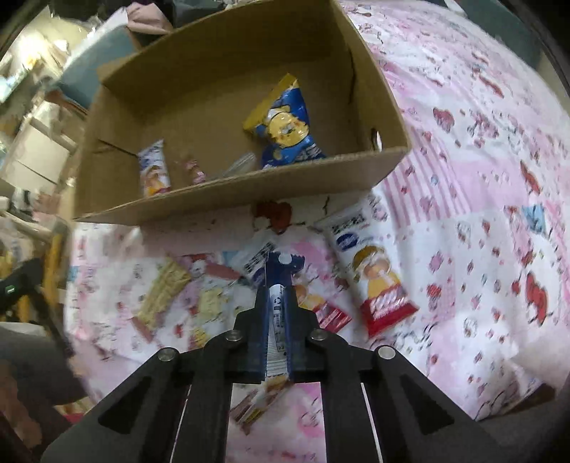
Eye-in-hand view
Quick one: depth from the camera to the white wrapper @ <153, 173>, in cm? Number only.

22.4

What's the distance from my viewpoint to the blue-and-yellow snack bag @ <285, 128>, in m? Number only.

0.166

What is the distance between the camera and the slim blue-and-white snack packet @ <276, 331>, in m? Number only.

0.102

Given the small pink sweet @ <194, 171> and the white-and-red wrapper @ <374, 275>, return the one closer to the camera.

white-and-red wrapper

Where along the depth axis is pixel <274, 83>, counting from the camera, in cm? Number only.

21.1

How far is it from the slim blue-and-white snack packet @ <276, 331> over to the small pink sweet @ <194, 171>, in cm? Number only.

19.1

